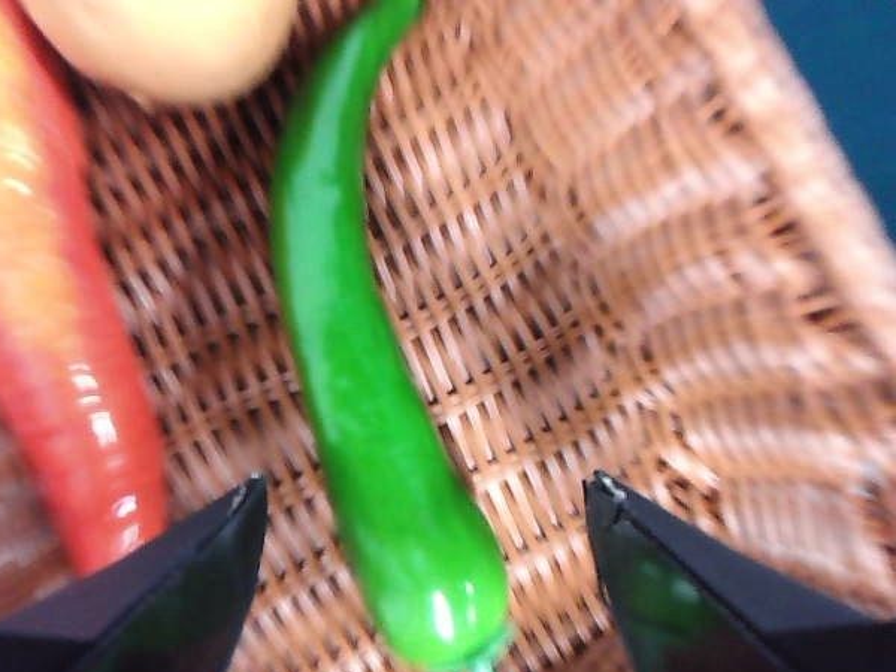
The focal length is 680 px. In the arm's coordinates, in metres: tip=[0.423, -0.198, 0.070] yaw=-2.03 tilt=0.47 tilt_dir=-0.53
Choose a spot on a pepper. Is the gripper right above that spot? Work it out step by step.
Pepper: pixel (366, 389)
Spot straight below the gripper: (427, 491)
Gap right in the image ~ -0.013 m
Gap up in the image ~ 0.022 m
Image right, in the arm's axes = (cos(yaw), sin(yaw)) = (cos(-2.03), sin(-2.03)) = (-0.443, -0.896)
Image up, in the arm's axes = (-sin(yaw), cos(yaw)) = (0.896, -0.443)
Move = gap right * image right + gap up * image up = -0.013 * (-0.443, -0.896) + 0.022 * (0.896, -0.443) = (0.025, 0.002) m
Goal = tip + move = (0.423, -0.198) + (0.025, 0.002) = (0.448, -0.196) m
Length of the move = sqrt(0.025**2 + 0.002**2) = 0.025 m
Lined up (within 0.02 m)? 0.025 >= 0.02, so no
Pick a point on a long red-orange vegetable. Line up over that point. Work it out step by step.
Long red-orange vegetable: pixel (53, 330)
Spot straight below the gripper: (427, 491)
Gap right in the image ~ -0.079 m
Gap up in the image ~ 0.035 m
Image right, in the arm's axes = (cos(yaw), sin(yaw)) = (cos(-2.03), sin(-2.03)) = (-0.443, -0.896)
Image up, in the arm's axes = (-sin(yaw), cos(yaw)) = (0.896, -0.443)
Move = gap right * image right + gap up * image up = -0.079 * (-0.443, -0.896) + 0.035 * (0.896, -0.443) = (0.066, 0.055) m
Goal = tip + move = (0.423, -0.198) + (0.066, 0.055) = (0.489, -0.143) m
Length of the move = sqrt(0.066**2 + 0.055**2) = 0.086 m
Lined up before moving (within 0.02 m)? 0.086 >= 0.02, so no
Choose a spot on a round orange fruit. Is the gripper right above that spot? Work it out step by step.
Round orange fruit: pixel (165, 38)
Spot straight below the gripper: (427, 491)
Gap right in the image ~ -0.053 m
Gap up in the image ~ 0.092 m
Image right, in the arm's axes = (cos(yaw), sin(yaw)) = (cos(-2.03), sin(-2.03)) = (-0.443, -0.896)
Image up, in the arm's axes = (-sin(yaw), cos(yaw)) = (0.896, -0.443)
Move = gap right * image right + gap up * image up = -0.053 * (-0.443, -0.896) + 0.092 * (0.896, -0.443) = (0.106, 0.007) m
Goal = tip + move = (0.423, -0.198) + (0.106, 0.007) = (0.529, -0.191) m
Length of the move = sqrt(0.106**2 + 0.007**2) = 0.106 m
Lined up (within 0.02 m)? 0.106 >= 0.02, so no
